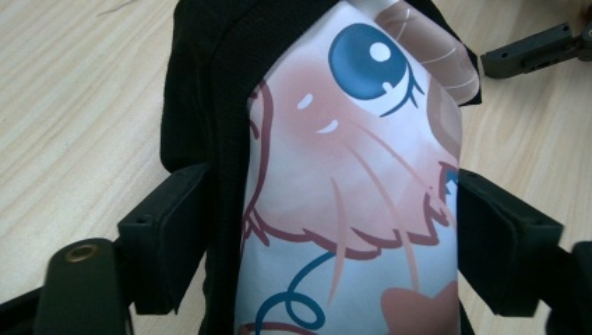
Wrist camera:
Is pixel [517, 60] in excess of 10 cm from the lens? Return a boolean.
true

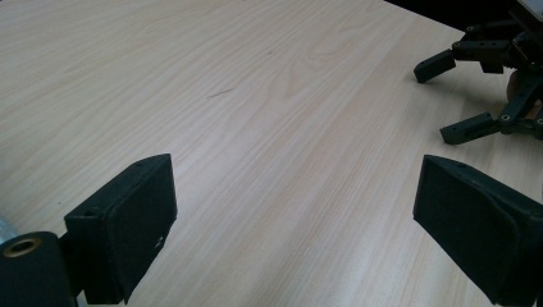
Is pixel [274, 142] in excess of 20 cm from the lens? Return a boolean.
true

